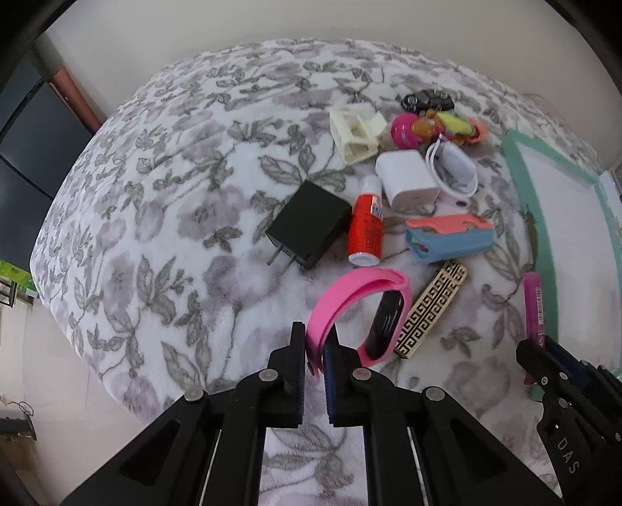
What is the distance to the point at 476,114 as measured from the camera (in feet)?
0.713

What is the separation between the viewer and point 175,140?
25.4 cm

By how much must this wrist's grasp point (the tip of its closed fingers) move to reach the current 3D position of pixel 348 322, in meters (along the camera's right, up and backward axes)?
(0.027, -0.004, -0.031)

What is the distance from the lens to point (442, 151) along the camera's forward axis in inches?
6.94

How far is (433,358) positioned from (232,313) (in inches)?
6.01

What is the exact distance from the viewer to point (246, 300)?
17.4 centimetres

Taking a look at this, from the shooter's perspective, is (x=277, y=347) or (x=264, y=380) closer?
(x=264, y=380)

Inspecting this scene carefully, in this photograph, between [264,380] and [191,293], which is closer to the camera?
[264,380]

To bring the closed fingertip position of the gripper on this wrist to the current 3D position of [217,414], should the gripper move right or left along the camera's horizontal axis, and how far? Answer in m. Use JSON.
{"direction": "left", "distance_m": 0.029}

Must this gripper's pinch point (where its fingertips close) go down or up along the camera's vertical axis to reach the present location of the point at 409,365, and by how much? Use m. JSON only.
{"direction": "down", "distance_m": 0.034}

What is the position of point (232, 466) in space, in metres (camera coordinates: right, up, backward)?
(-0.018, -0.046, -0.039)

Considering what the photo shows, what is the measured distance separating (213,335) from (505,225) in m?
0.277

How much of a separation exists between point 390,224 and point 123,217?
0.981ft

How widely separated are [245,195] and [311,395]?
174 mm

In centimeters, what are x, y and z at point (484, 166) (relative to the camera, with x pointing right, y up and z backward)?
(18.9, 10.9, -19.1)

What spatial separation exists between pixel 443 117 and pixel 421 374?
21.4 cm

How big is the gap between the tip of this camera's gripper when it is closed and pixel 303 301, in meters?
0.040

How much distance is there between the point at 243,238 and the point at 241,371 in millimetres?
105

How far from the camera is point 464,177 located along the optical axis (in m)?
0.177

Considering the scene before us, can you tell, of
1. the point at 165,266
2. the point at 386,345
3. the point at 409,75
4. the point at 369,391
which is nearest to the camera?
the point at 369,391

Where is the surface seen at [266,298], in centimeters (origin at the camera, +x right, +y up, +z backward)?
(-3.2, -2.3, -17.3)

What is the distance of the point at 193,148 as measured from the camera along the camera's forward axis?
9.44 inches

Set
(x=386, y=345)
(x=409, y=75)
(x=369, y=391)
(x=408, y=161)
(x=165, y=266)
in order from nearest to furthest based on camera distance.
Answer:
(x=369, y=391) → (x=386, y=345) → (x=408, y=161) → (x=165, y=266) → (x=409, y=75)

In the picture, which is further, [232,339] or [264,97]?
[264,97]

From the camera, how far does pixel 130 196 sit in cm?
23.3

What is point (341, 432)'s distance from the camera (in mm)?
136

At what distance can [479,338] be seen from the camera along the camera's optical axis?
0.144m
